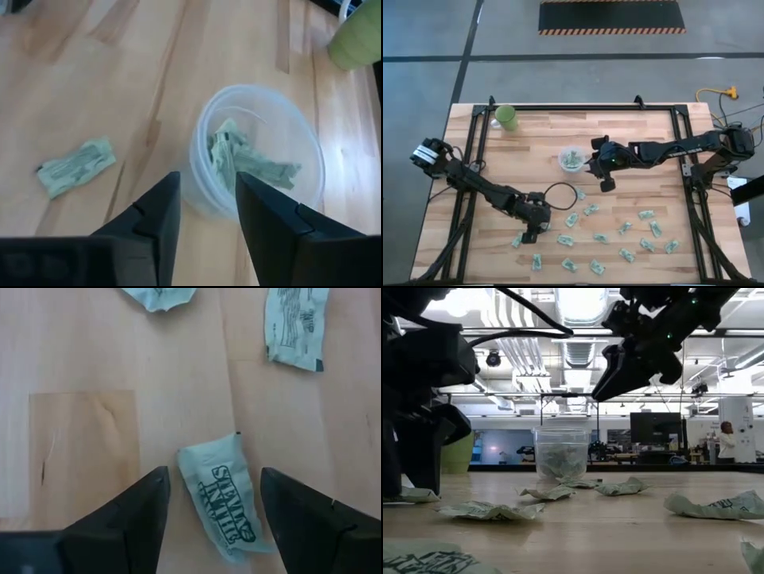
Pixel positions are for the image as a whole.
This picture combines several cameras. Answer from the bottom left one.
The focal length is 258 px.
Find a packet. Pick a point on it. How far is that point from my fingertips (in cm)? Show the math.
Where the fingertips would meet: pixel (215, 478), depth ≈ 11.0 cm
Packet: pixel (221, 506), depth ≈ 10.1 cm
Ahead = object depth − fingertip depth = 10.1 − 11.0 = -0.9 cm
Right of the fingertips ≈ 0.2 cm
Down from the fingertips ≈ 1.0 cm
Total distance = √(ahead² + right² + down²) = √((-0.9)² + 0.2² + 1.0²) = 1.4 cm
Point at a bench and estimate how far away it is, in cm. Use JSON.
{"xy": [79, 407], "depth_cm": 10.6}
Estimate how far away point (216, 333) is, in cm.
12.2
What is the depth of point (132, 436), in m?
0.108
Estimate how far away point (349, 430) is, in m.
0.128
